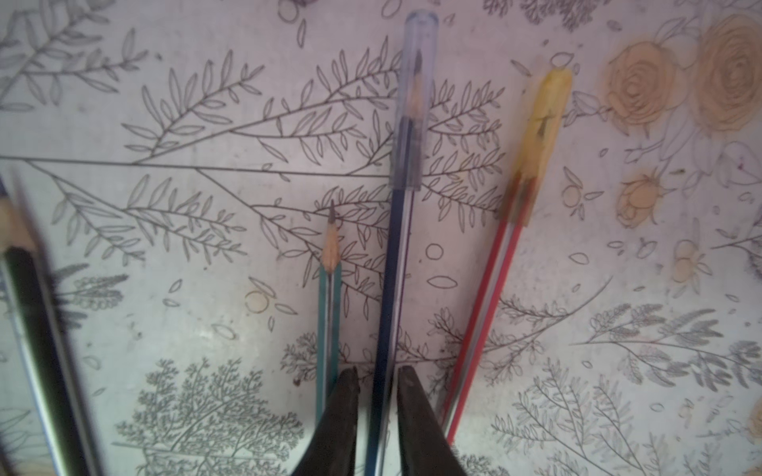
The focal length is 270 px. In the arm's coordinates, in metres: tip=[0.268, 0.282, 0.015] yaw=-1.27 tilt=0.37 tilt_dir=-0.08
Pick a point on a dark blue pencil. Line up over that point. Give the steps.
Dark blue pencil: at (396, 268)
Going straight down, the gripper lands at: (377, 385)
Offset right in the picture: about 0.006 m
Offset up in the picture: about 0.040 m
Picture right, in the arm's axes = (cos(yaw), sin(yaw)) = (cos(-1.27), sin(-1.27)) = (0.296, -0.955)
Picture up, in the arm's axes = (-sin(yaw), cos(yaw)) = (0.955, 0.296)
Move = offset right * picture right + offset up * picture up = 0.006 * (0.296, -0.955) + 0.040 * (0.955, 0.296) = (0.040, 0.006) m
Target = tip + move = (0.268, 0.282) + (0.040, 0.006) = (0.308, 0.288) m
Distance to move = sqrt(0.040^2 + 0.006^2) = 0.040 m
Lined up before moving (within 0.02 m)? 0.040 >= 0.02, so no
